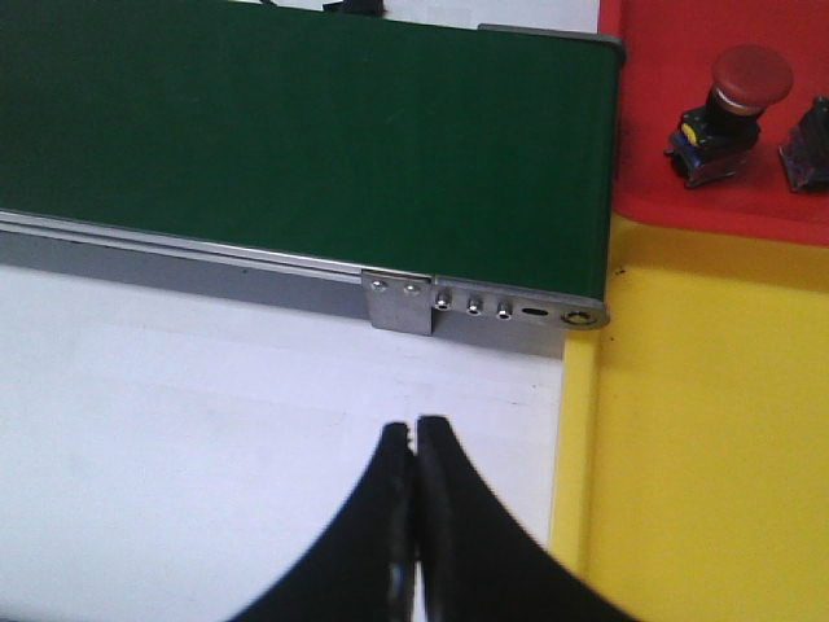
Which side of the red button located at column 753, row 74 is its near side to the gripper, left or right, as the camera sees it?
left
As the wrist camera sees it, which direction, left or right, takes the gripper away from contact with the red button located at column 753, row 74?
left
